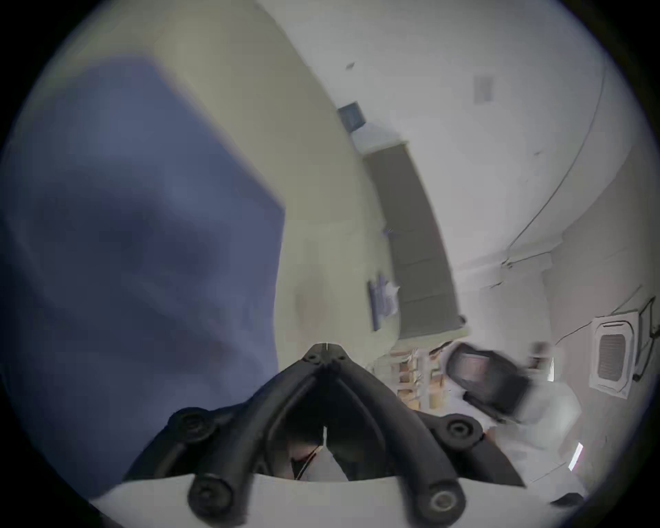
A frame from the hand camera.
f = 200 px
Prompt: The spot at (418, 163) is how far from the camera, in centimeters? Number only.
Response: 129.7

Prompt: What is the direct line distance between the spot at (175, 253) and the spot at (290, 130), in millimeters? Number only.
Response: 298

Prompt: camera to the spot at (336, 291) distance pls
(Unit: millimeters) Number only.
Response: 347

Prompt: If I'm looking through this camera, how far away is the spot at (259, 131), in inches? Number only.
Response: 8.0

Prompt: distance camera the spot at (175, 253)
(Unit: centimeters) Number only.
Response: 10.5

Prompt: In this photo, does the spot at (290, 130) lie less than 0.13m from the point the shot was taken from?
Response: no

